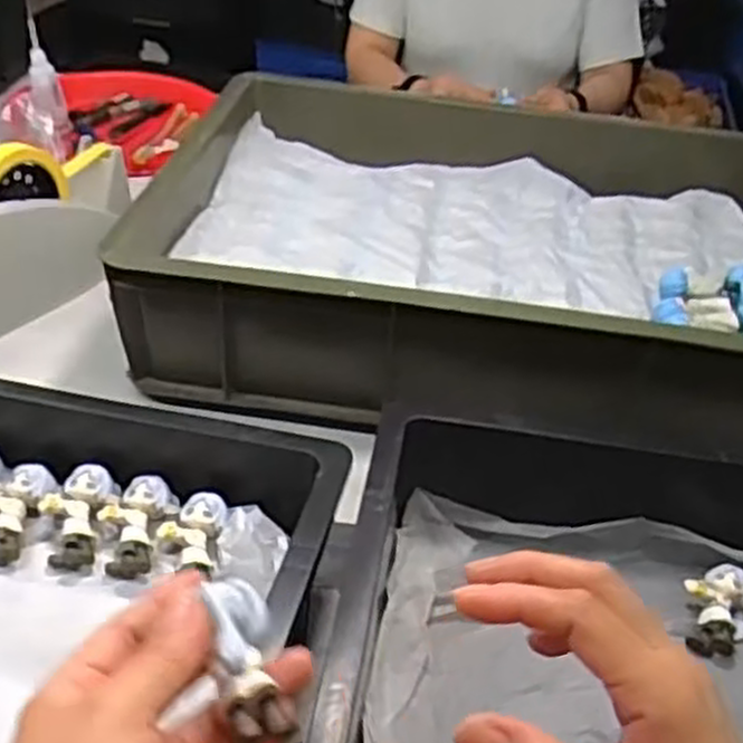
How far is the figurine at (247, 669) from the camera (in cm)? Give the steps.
Endpoints: (224, 578), (266, 736)
Physical size ≈ 5.7 cm
Size in pixels = √((266 - 224)² + (736 - 578)²) = 163 px
Focal length ≈ 890 px
Distance = focal length × physical size / size in pixels = 890 × 5.7 / 163 = 31.1 cm
